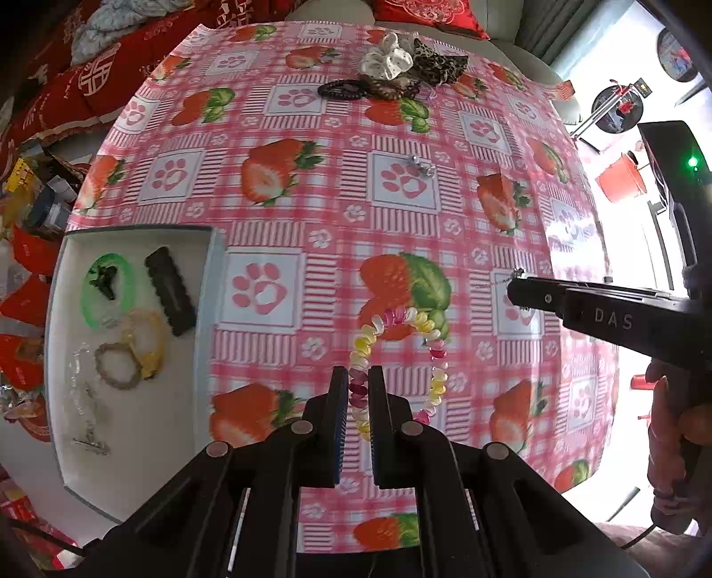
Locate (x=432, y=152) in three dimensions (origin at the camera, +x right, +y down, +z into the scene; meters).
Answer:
(0.085, -0.174, 0.273)

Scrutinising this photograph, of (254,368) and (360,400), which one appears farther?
(254,368)

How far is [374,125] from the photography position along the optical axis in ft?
0.883

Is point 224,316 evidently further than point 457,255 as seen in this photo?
No

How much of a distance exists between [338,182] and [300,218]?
0.179 feet

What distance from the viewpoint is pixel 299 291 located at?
0.224 meters

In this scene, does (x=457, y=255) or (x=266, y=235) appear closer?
(x=266, y=235)

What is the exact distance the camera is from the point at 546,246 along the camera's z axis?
0.275 metres

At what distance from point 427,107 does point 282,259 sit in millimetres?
281

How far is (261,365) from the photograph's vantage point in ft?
0.684

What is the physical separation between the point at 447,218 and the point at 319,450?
24.8 centimetres

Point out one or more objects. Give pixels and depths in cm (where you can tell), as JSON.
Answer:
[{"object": "matt white tray", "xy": [134, 445]}, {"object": "bead bracelet", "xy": [401, 356]}, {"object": "shiny metal earring", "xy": [422, 163], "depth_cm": 26.5}]

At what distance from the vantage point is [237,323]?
0.694 ft

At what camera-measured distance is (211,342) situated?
203 mm

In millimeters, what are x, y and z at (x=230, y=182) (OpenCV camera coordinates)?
(-128, -120, 232)

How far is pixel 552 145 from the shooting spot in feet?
1.076

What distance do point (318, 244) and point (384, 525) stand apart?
27.0 cm

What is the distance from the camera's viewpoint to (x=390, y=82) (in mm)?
273
